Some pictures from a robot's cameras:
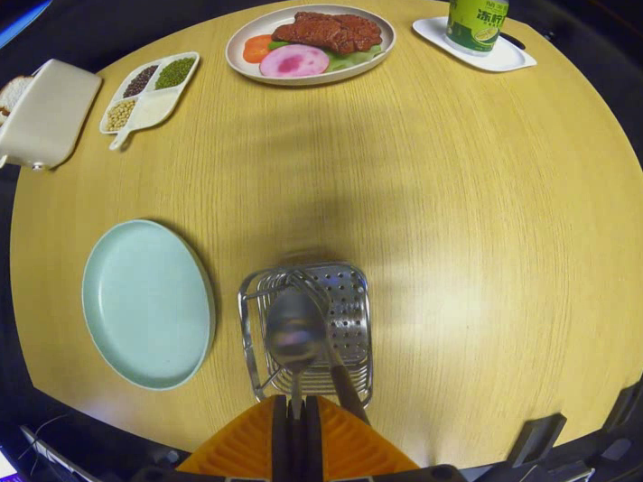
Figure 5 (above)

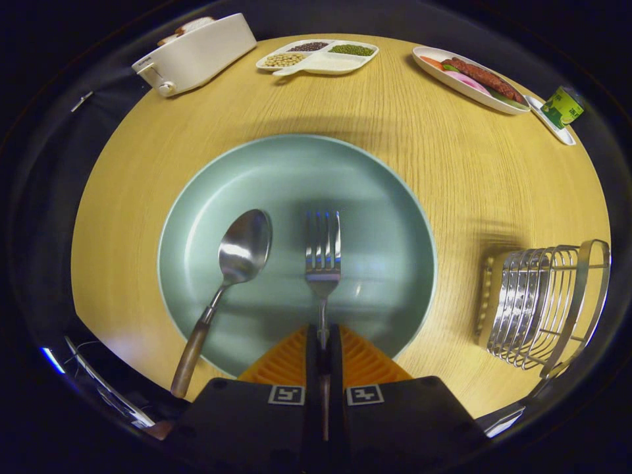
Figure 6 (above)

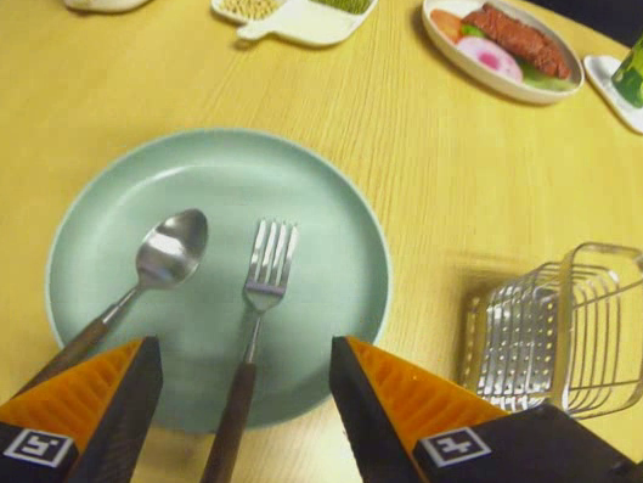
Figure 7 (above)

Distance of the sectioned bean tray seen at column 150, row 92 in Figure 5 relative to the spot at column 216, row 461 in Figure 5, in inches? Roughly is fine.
18

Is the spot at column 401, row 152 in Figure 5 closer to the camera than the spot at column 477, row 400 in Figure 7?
no

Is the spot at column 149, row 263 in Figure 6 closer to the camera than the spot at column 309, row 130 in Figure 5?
yes

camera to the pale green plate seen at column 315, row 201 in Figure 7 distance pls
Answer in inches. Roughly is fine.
10

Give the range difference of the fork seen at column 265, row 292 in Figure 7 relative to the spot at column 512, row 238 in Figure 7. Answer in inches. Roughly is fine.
-2

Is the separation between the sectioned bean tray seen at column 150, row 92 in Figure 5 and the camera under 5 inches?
no

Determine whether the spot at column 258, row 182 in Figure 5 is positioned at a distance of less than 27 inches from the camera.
yes

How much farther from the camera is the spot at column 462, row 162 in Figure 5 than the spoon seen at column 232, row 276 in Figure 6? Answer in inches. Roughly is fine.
4

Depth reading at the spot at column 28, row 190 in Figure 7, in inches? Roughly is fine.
9

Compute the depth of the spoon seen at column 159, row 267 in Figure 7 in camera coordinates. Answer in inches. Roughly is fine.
9

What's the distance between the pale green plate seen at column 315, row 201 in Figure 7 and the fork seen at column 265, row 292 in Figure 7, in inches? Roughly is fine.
3

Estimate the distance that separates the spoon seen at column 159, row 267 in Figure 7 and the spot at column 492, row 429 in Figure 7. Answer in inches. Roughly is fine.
8

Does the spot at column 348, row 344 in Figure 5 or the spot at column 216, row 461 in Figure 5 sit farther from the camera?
spot at column 348, row 344 in Figure 5

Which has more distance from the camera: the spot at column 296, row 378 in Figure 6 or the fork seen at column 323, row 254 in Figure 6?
fork seen at column 323, row 254 in Figure 6

